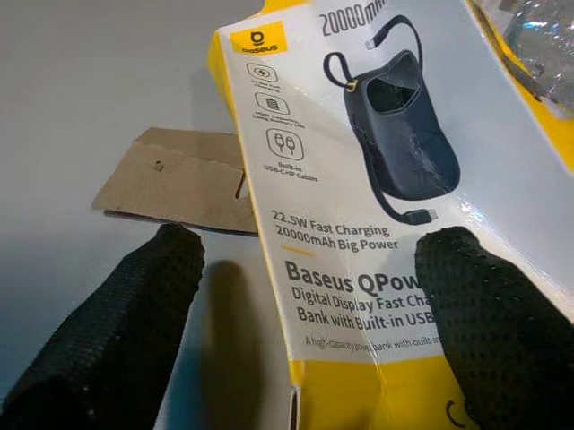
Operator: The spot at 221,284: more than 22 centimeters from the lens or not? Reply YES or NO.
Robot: NO.
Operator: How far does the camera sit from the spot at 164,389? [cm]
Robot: ~7.2 centimeters.
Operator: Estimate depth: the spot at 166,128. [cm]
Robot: ~15.0 centimeters.
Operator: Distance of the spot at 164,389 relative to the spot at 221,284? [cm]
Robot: ~4.4 centimeters.
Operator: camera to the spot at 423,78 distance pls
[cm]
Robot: ~13.4 centimeters.
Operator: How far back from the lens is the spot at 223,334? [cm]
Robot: ~10.2 centimeters.
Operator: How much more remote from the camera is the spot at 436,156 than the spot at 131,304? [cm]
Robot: ~6.0 centimeters.
